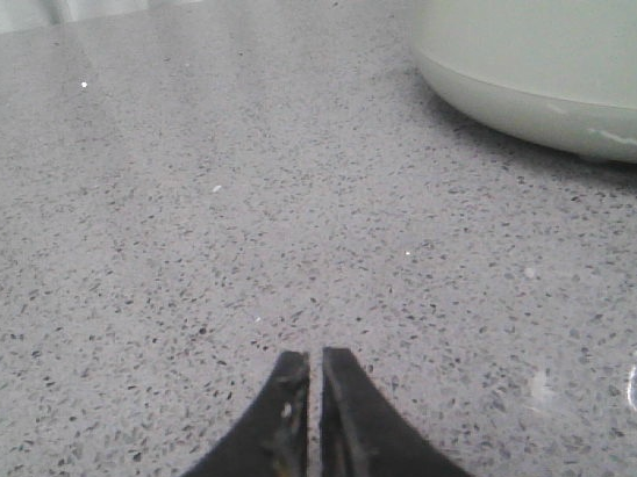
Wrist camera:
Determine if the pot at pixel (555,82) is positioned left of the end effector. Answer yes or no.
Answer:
no
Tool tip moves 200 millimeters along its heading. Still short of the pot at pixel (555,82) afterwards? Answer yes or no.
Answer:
no
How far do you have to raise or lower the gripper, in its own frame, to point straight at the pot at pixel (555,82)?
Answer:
57 millimeters up
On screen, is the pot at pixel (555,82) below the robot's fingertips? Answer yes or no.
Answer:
no
